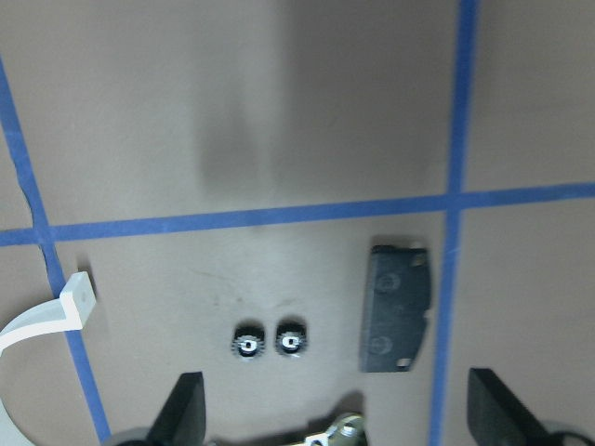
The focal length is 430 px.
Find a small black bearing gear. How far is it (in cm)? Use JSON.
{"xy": [248, 338], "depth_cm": 28.0}
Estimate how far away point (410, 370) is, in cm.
28.7
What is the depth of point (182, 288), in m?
0.27
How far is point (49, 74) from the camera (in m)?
0.22
